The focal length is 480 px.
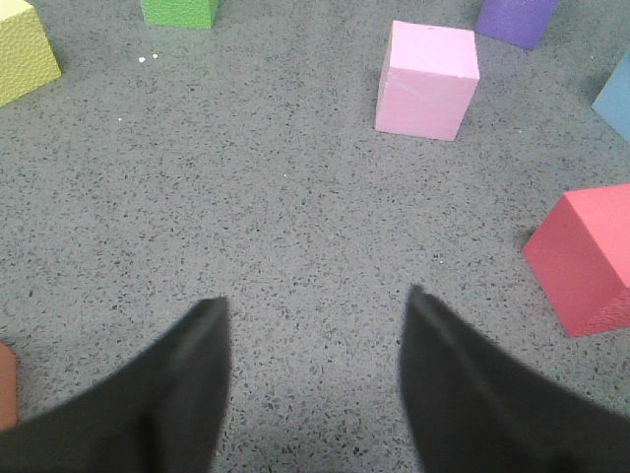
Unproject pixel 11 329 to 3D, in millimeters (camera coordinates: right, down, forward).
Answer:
(-164, 62, 262)

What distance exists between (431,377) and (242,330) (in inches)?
7.40

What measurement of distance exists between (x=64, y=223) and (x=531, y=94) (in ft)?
1.25

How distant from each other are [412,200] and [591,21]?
1.095 feet

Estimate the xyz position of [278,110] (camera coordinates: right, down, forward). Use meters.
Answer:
(-0.030, -0.083, 0.386)

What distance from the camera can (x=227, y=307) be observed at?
111mm

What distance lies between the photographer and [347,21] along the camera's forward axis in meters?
0.47

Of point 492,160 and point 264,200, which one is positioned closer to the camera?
point 264,200

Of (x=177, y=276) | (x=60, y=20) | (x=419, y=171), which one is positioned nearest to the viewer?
(x=177, y=276)

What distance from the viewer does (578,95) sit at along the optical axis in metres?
0.42

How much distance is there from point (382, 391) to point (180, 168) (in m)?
0.20

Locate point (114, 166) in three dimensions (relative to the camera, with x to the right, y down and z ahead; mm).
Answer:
(-140, -34, 339)

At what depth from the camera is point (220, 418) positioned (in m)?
0.10

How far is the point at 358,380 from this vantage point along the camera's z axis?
0.847ft

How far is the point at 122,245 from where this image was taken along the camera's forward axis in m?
0.30

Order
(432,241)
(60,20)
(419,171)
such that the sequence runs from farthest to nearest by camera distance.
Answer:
(60,20)
(419,171)
(432,241)

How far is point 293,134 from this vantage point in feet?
1.22

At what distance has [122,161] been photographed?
1.121ft

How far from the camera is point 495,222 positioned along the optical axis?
332 millimetres

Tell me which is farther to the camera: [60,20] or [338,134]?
[60,20]

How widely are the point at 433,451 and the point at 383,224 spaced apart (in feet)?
0.77

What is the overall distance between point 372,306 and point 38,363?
0.18m

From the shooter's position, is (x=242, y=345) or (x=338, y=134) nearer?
(x=242, y=345)
